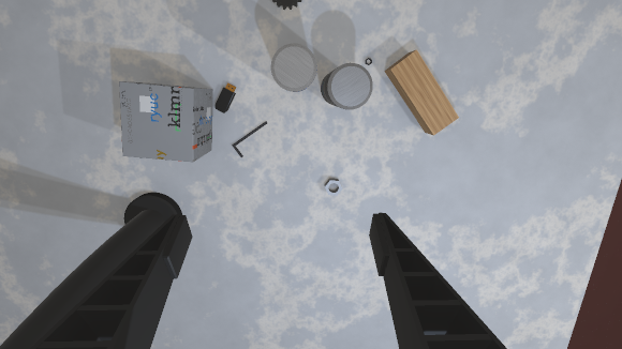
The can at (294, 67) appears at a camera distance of 35 cm.
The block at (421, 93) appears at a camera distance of 45 cm.
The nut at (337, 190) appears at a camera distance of 52 cm.
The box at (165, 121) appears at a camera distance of 40 cm.
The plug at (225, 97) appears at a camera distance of 47 cm.
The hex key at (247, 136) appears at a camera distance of 49 cm.
